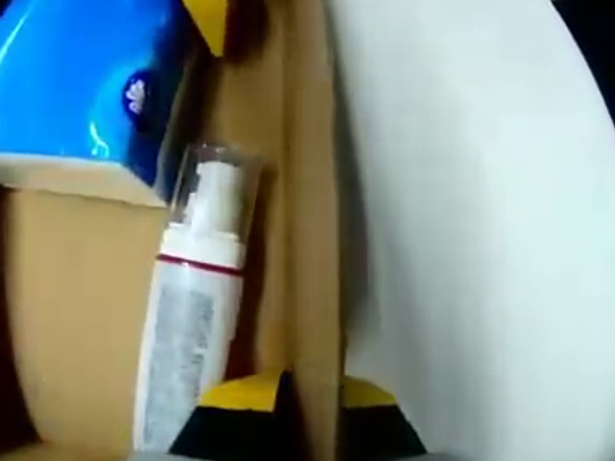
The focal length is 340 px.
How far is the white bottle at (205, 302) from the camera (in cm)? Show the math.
Real span ≈ 2.8 cm
Opposite edges: (151, 293), (238, 308)
Span in pixels = sqrt((238 - 151)^2 + (308 - 293)^2) = 88 px
Depth = focal length * real span / span in pixels = 340 * 2.8 / 88 = 10.8 cm
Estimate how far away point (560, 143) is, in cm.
15.5
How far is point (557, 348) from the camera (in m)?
0.13
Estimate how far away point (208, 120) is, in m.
0.14
